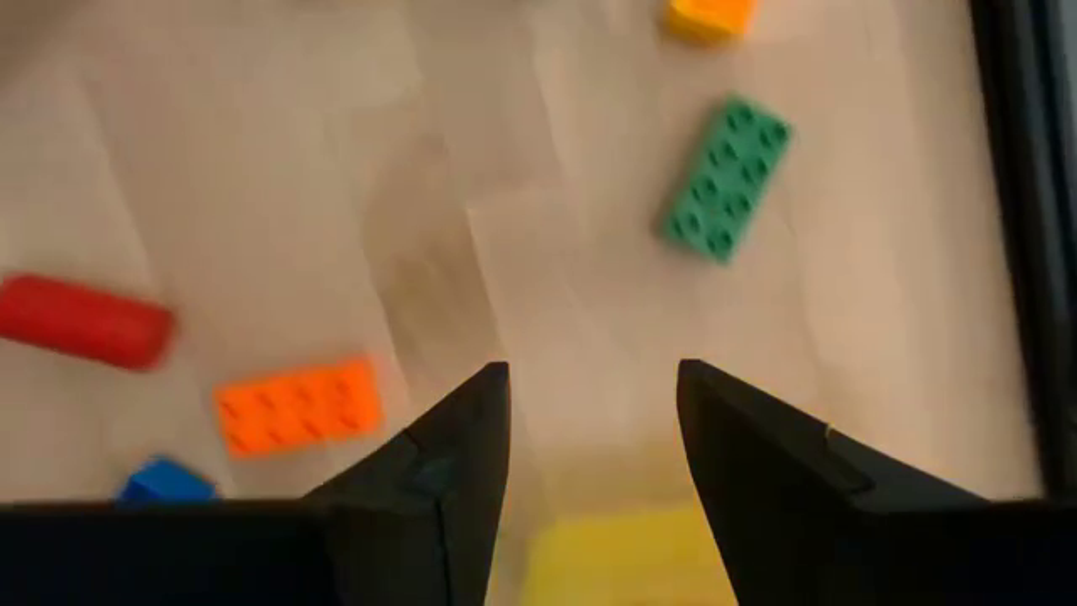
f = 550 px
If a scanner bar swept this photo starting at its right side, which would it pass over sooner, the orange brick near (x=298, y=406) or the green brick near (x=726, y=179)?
the green brick
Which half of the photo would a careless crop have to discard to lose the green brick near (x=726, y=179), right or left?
right
